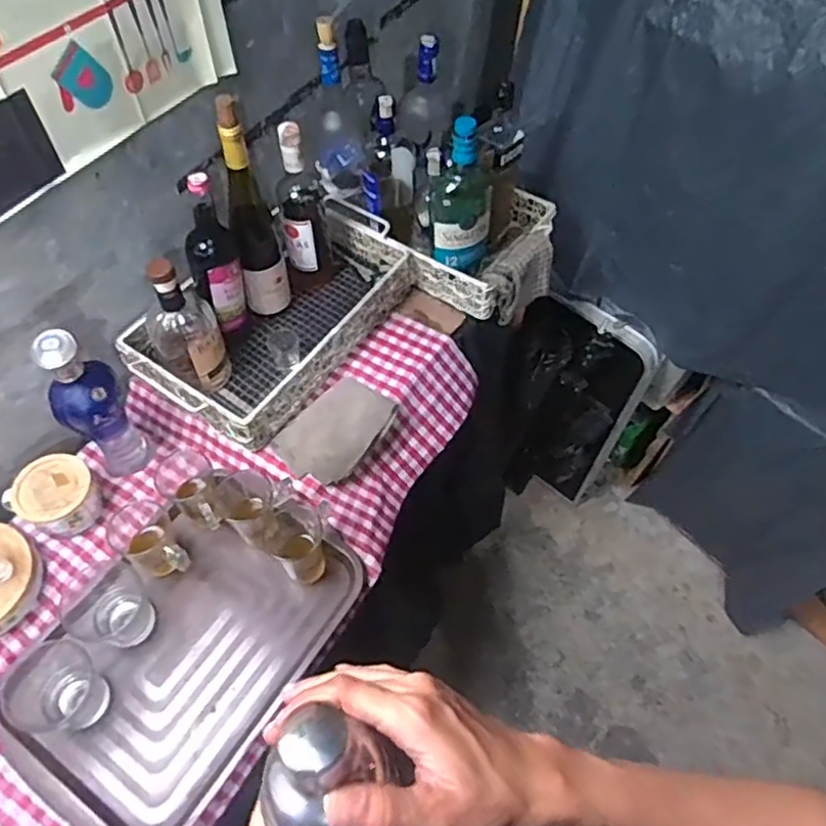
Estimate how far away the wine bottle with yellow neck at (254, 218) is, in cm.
94.3
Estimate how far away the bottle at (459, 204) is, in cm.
101.1
